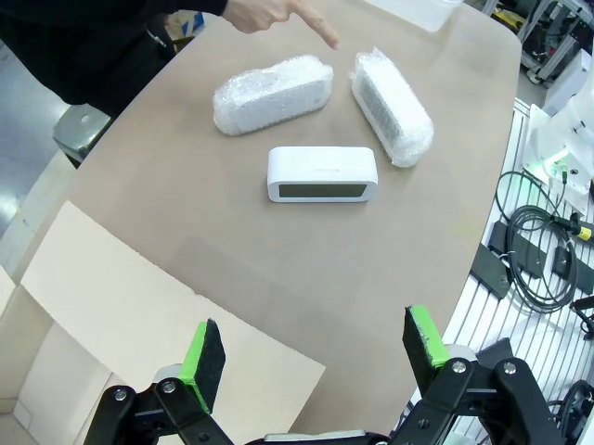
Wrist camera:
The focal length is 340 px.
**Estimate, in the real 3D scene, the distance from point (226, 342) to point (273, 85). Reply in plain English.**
The segment joining point (226, 342) and point (273, 85) has a length of 32.4 cm.

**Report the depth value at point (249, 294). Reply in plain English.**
Point (249, 294) has a depth from the camera of 41.6 cm.

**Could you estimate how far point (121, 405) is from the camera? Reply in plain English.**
The camera sees point (121, 405) at a depth of 8.2 cm.

